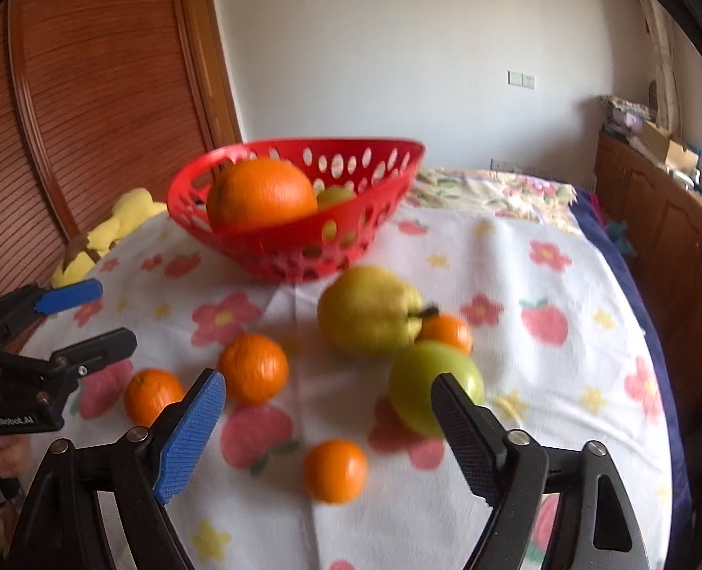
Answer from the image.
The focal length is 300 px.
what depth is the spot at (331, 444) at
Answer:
Roughly 5.3 in from the viewpoint.
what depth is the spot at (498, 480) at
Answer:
Roughly 2.4 in from the viewpoint.
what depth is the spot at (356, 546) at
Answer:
Roughly 4.4 in from the viewpoint.
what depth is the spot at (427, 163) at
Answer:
Roughly 74.2 in from the viewpoint.
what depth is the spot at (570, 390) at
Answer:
Roughly 6.5 in from the viewpoint.
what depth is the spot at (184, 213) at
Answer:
Roughly 9.4 in from the viewpoint.
